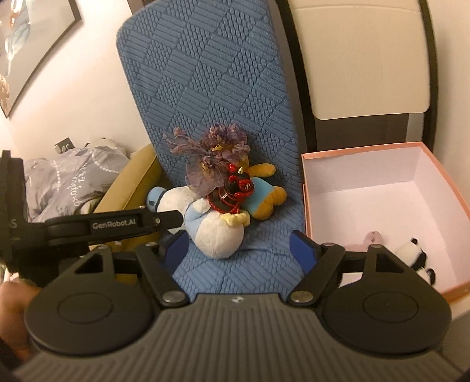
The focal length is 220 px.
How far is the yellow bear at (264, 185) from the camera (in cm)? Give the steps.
Physical span ≈ 11.9 cm
Endpoints: (264, 163), (264, 219)
Span in pixels = 219 − 163 = 56 px
Depth = focal length × physical span ÷ span in pixels = 220 × 11.9 ÷ 56 = 46.8 cm
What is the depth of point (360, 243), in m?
0.359
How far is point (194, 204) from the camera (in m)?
0.411
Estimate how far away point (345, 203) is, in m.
0.436
